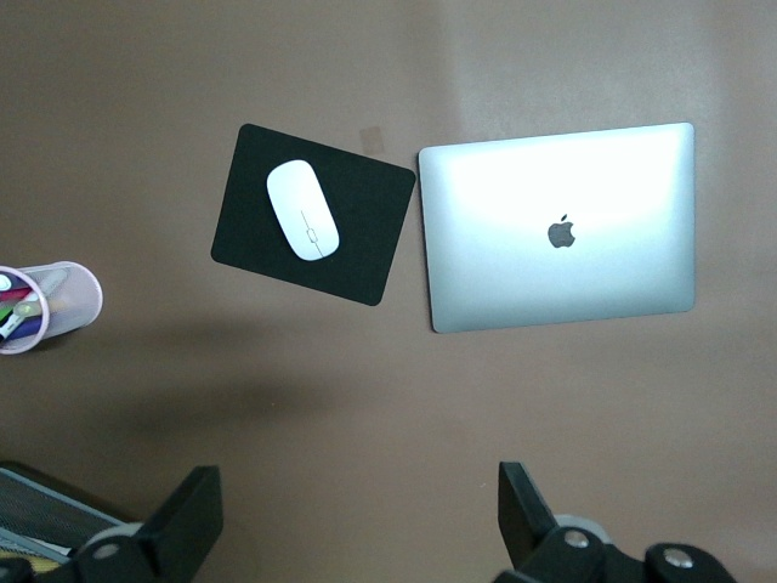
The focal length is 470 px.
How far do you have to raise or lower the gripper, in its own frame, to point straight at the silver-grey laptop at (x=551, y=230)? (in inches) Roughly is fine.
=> up by 4 in
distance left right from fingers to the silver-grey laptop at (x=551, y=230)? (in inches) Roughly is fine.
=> right by 7 in
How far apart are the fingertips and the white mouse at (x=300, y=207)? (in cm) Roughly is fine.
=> 40 cm
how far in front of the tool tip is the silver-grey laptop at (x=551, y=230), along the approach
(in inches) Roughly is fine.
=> 15 in
